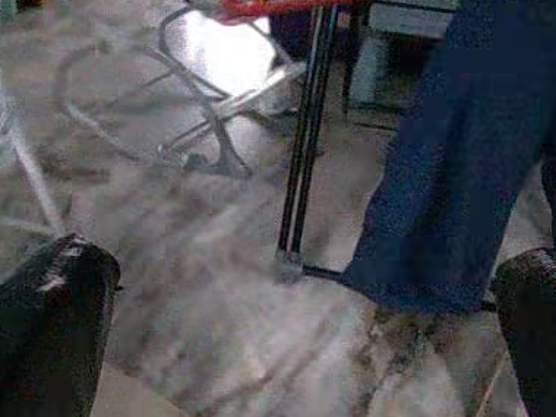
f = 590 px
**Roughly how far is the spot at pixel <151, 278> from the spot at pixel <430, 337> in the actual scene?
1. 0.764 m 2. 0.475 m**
2. 0.475 m

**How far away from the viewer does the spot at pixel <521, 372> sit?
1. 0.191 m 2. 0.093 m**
2. 0.093 m

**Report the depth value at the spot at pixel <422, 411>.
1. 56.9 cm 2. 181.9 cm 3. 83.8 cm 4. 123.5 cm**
3. 83.8 cm

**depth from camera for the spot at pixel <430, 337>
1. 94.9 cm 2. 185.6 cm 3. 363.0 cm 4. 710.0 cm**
1. 94.9 cm

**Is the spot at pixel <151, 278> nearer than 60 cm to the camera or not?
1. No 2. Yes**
1. No

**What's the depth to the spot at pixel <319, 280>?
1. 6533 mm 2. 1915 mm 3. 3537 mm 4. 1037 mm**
4. 1037 mm

